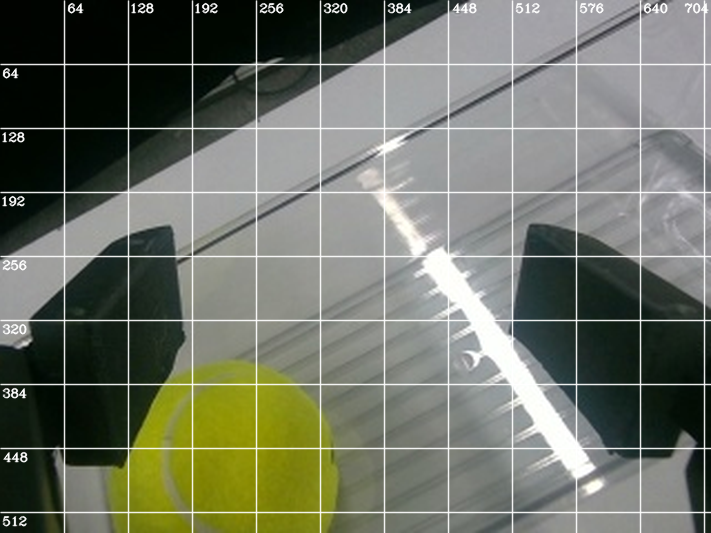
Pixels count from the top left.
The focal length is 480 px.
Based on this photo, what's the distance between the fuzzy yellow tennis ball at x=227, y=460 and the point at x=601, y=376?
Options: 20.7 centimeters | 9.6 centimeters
9.6 centimeters
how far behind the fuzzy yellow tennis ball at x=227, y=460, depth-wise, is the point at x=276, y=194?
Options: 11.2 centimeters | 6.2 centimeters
11.2 centimeters
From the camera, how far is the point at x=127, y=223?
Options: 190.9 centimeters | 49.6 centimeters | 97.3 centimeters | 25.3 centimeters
25.3 centimeters
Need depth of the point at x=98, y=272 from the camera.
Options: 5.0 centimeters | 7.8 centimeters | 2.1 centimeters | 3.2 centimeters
7.8 centimeters
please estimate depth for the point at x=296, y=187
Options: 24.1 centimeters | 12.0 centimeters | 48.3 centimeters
24.1 centimeters
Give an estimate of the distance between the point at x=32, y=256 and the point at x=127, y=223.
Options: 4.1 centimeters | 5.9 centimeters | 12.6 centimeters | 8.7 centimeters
5.9 centimeters
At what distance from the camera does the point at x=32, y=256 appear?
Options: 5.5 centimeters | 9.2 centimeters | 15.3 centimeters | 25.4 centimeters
25.4 centimeters
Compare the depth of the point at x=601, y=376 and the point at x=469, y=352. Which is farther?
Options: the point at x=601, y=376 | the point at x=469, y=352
the point at x=469, y=352
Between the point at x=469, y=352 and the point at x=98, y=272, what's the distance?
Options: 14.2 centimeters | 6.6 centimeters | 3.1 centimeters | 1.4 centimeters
14.2 centimeters
